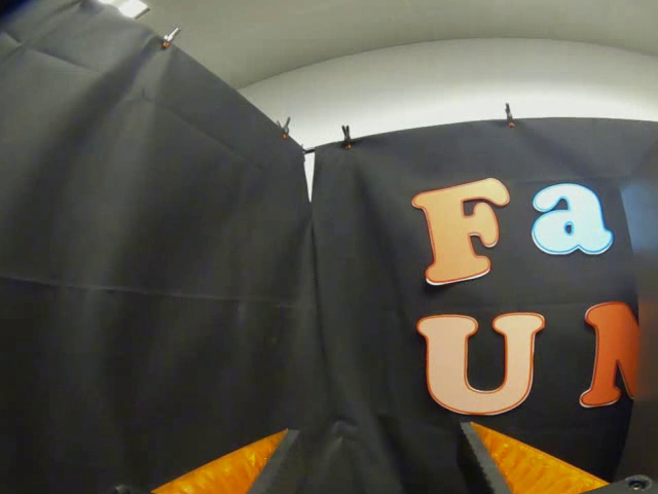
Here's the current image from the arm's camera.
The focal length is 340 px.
Input: Give me the range from the camera to the point at <379, 320>. Report lengths in mm. Reply in plain English.
Output: That's 902 millimeters.
Input: What's the depth of the point at <162, 188> in this frame in mm? Reply in plain English.
Output: Estimated at 527 millimeters.
Input: Distance of the point at <168, 152> from the lens in mm? Reply in plain English.
Output: I'd say 543 millimeters.
Input: Which is the more faraway one, the point at <318, 174> or the point at <213, 336>? Reply in plain English.
Output: It would be the point at <318, 174>.
Input: Camera-to-point at <631, 393> range in mm? Reply in plain English.
Output: 463 millimeters or so.
Input: what is distance of the point at <147, 272> to the camera
Report lengths in mm. Reply in plain English.
Output: Roughly 470 millimeters from the viewpoint.
